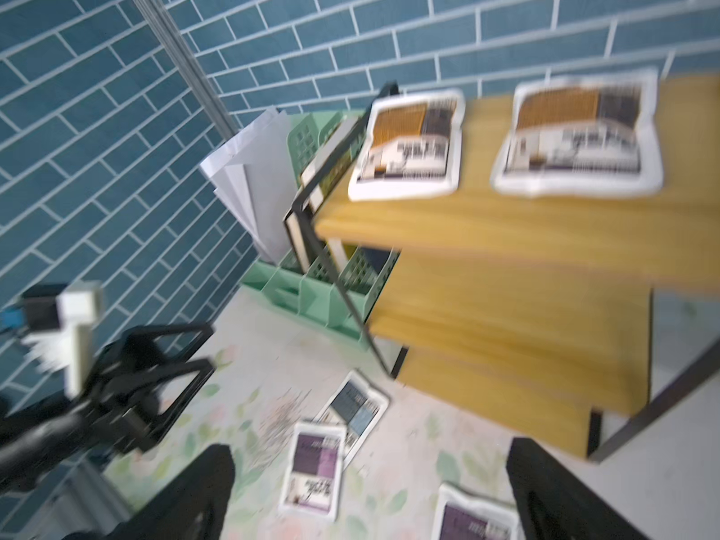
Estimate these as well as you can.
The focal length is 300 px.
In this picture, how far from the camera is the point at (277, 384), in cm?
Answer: 59.8
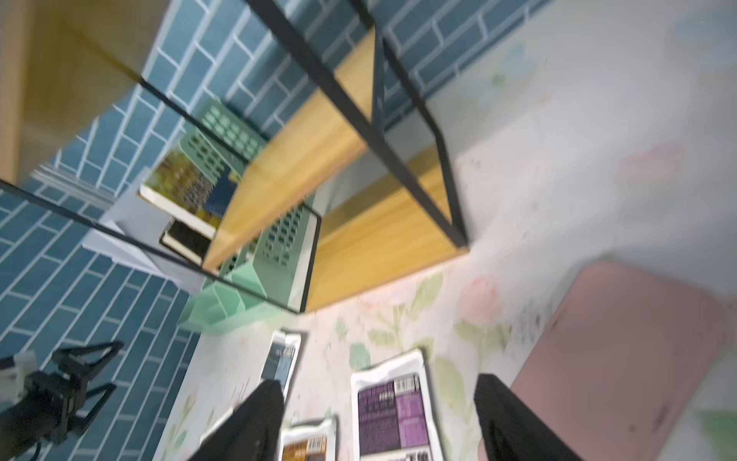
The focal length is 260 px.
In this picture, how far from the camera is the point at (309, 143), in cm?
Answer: 27.0
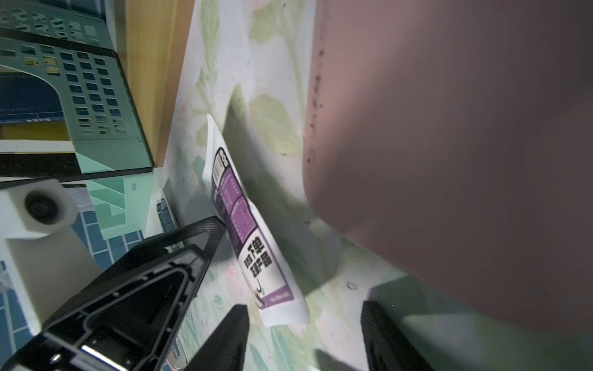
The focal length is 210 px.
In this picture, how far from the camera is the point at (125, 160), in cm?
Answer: 34.3
